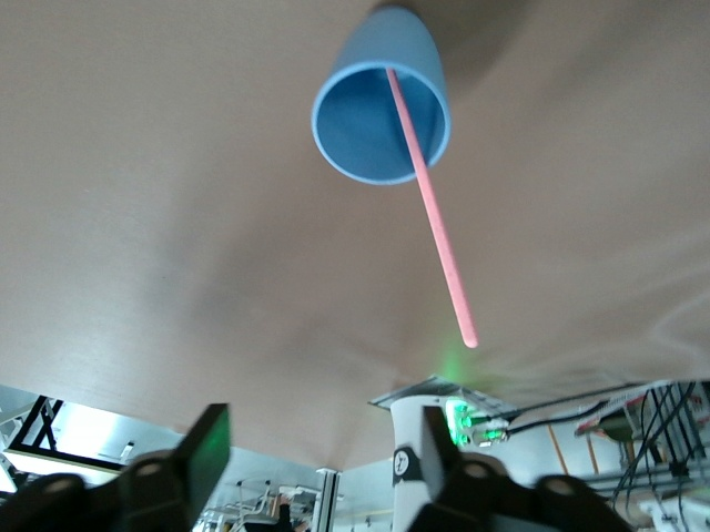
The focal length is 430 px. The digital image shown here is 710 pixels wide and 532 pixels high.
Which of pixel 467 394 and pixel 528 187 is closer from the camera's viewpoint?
pixel 528 187

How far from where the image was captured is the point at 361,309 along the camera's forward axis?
0.580 m

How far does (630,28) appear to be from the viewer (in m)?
0.281

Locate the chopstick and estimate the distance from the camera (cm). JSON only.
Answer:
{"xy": [430, 206], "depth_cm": 22.1}

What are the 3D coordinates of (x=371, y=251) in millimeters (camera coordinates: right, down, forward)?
(15, -19, 485)

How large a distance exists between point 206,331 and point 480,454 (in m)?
0.614

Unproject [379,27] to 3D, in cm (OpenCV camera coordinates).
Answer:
(1.3, -14.5, 25.7)

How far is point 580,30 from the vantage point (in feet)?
0.935

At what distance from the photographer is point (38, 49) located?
338 mm

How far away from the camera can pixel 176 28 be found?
314mm

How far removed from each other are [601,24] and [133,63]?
1.131 ft

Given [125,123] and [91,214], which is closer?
[125,123]

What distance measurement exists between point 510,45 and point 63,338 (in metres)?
0.832

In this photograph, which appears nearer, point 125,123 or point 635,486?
point 125,123

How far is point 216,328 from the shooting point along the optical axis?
2.186 feet

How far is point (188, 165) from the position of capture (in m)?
0.416

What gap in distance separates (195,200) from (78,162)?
118 millimetres

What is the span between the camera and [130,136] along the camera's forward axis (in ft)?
1.297
